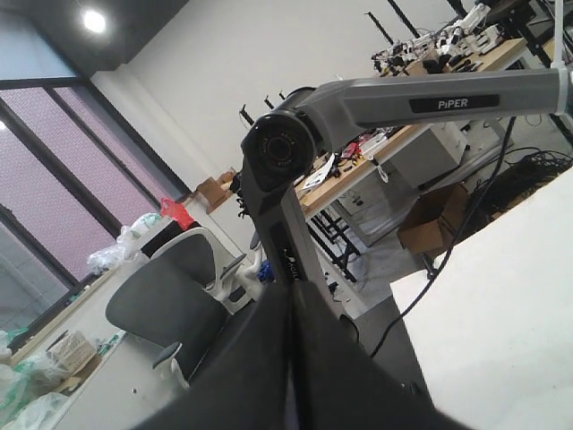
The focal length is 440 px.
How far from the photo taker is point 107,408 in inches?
74.96

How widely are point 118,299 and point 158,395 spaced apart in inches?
20.10

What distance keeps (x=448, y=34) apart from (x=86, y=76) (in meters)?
4.28

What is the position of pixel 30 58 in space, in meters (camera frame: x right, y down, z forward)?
(-2.491, -1.312, 4.277)

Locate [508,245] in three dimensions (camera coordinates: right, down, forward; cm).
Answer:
(34.9, 8.1, 69.5)

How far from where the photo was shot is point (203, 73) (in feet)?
17.05

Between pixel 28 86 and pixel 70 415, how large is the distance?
326.2 centimetres

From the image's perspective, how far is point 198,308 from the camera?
8.014 feet

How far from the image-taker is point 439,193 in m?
2.31

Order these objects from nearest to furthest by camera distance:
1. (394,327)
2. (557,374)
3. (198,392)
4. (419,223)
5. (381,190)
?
(198,392) < (557,374) < (394,327) < (419,223) < (381,190)

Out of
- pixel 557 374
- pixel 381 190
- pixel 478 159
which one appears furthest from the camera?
pixel 381 190

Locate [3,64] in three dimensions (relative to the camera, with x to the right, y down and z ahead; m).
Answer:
(-2.506, -1.136, 3.877)

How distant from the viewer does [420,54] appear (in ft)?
9.36

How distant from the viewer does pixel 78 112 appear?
176.16 inches

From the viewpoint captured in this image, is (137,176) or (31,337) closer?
(31,337)

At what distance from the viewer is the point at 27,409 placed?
1733 mm

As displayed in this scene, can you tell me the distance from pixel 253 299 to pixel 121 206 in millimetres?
1984

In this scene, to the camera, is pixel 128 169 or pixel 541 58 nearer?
pixel 541 58

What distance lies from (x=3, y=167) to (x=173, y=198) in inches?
74.49

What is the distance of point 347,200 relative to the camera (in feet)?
13.93

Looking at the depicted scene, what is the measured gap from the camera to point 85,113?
4.60 m

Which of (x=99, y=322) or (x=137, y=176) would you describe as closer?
(x=99, y=322)

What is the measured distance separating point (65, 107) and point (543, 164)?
4.02 m
